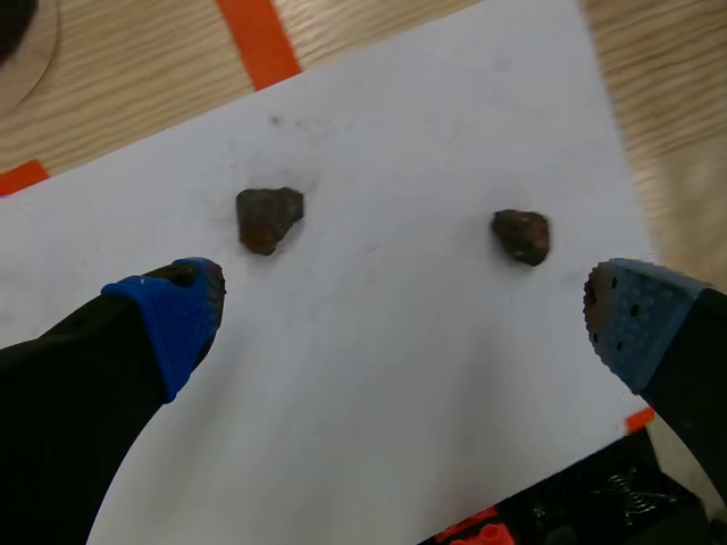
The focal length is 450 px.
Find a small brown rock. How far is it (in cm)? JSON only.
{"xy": [268, 212], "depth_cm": 16.0}
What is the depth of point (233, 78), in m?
0.165
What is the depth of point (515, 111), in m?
0.184
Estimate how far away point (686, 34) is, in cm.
19.1
